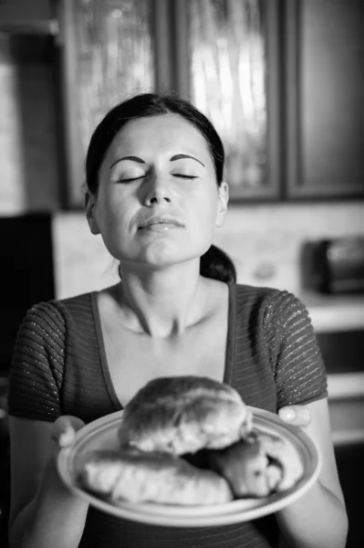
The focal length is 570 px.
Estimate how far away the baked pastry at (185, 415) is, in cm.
60.6
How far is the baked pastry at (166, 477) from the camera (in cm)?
55.4
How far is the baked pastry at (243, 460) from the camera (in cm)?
57.2
